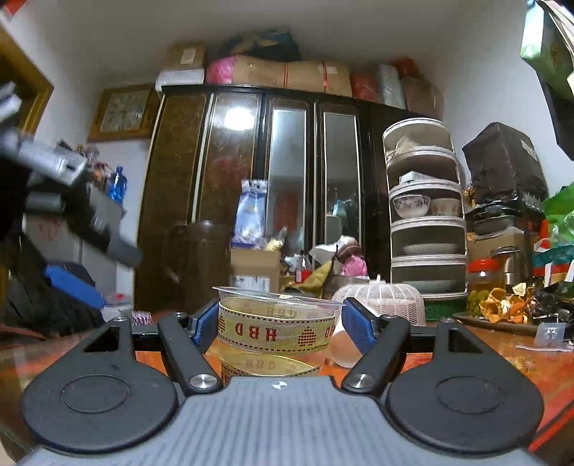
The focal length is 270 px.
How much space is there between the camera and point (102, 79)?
5.515ft

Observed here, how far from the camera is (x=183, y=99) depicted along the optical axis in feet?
4.565

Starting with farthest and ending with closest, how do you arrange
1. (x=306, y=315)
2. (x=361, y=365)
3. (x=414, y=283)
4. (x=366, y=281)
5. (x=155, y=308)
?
(x=155, y=308)
(x=366, y=281)
(x=414, y=283)
(x=306, y=315)
(x=361, y=365)

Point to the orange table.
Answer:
[513, 345]

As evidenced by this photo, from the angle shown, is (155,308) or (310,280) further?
(155,308)

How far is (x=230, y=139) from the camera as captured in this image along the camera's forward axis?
4.552ft

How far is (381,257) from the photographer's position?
1.386 metres

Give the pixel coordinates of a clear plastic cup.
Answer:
[274, 332]

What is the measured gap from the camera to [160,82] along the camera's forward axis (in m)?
1.374

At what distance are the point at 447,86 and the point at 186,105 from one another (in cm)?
177.3

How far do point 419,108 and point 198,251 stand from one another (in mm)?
1758

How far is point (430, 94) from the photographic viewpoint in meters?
1.528

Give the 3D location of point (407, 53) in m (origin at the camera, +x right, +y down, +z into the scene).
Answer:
(0.950, -1.420, 1.515)

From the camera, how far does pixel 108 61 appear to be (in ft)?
4.925

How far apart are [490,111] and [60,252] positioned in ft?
8.299

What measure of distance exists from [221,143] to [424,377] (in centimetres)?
148.6

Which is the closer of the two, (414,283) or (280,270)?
(414,283)

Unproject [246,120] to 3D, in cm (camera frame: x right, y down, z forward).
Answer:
(-20.6, -68.1, 142.1)

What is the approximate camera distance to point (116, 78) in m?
1.717
